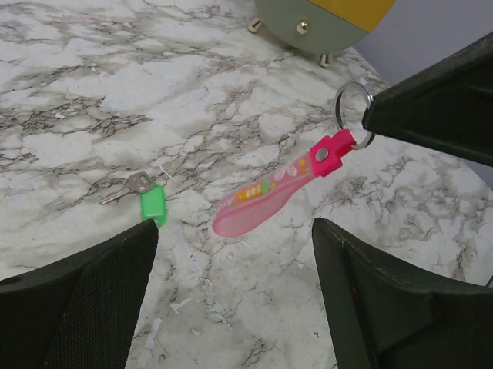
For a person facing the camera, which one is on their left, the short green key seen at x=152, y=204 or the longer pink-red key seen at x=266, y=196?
The longer pink-red key.
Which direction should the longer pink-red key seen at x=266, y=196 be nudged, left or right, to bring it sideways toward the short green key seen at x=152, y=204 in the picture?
Left.
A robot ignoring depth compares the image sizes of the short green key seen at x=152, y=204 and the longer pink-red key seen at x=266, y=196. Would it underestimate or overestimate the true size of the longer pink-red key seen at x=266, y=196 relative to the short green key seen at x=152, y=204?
Overestimate.
